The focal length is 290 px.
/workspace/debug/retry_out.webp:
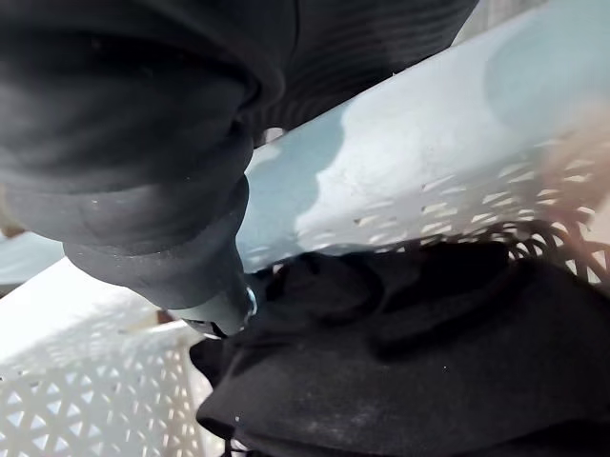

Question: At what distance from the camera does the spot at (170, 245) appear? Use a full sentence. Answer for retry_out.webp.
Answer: The image puts the spot at (170, 245) at a depth of 6.3 centimetres.

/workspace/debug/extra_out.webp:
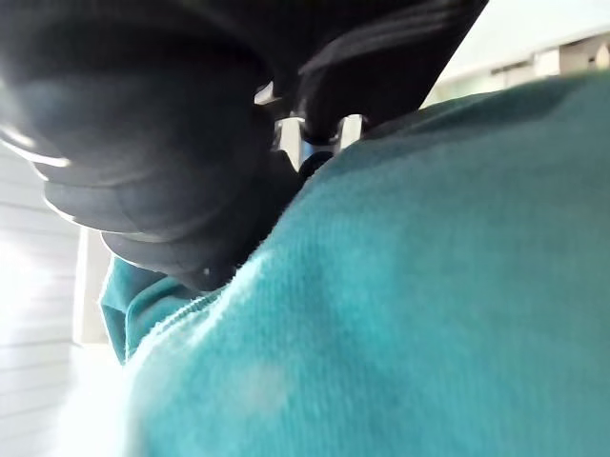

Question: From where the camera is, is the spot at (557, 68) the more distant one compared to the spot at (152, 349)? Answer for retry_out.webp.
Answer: no

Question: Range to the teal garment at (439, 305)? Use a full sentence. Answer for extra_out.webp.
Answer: The depth of the teal garment at (439, 305) is 3.7 centimetres.

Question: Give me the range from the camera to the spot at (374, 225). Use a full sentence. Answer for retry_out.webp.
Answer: Measured from the camera, the spot at (374, 225) is 11.0 centimetres away.

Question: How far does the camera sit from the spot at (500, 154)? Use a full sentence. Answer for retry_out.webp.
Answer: The z-distance from the camera to the spot at (500, 154) is 7.8 centimetres.

